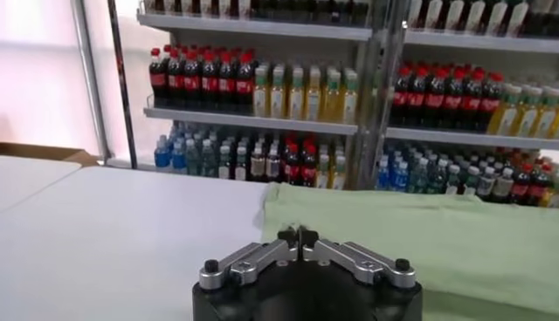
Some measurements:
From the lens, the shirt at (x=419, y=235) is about 39.9 centimeters away.
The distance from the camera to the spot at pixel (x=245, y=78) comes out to 112.8 centimeters.
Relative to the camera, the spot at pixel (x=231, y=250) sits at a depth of 35.0 centimeters.
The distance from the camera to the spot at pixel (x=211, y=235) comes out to 37.2 centimeters.
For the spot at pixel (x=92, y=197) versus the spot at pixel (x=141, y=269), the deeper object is the spot at pixel (x=92, y=197).
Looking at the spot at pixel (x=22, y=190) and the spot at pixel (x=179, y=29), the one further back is the spot at pixel (x=179, y=29).
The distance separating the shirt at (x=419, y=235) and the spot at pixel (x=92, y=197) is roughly 48.3 centimeters.
